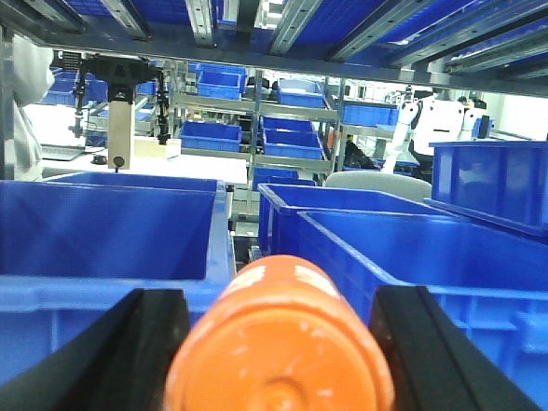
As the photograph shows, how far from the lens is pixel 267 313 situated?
0.091 m

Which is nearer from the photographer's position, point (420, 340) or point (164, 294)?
point (420, 340)

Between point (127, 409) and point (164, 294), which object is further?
point (164, 294)

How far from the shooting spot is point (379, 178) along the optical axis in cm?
166.0

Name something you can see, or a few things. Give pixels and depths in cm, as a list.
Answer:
- orange cylinder (279, 346): 9.0 cm

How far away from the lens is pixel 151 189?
2.297 feet

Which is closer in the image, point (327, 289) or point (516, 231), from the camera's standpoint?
point (327, 289)

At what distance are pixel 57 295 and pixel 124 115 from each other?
5.165 feet

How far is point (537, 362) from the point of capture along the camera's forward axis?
14.44 inches

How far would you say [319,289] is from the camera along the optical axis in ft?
0.322

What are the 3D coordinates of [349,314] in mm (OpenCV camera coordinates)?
(15, 22, 95)

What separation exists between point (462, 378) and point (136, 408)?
0.056m

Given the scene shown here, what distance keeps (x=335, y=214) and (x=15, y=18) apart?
69.3cm

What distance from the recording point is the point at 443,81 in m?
1.110

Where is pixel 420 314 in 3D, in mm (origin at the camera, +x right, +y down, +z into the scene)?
(32, 24, 102)

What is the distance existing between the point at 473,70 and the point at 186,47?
0.665 m

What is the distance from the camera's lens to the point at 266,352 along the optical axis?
3.55 inches

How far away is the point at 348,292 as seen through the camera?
46.9 cm
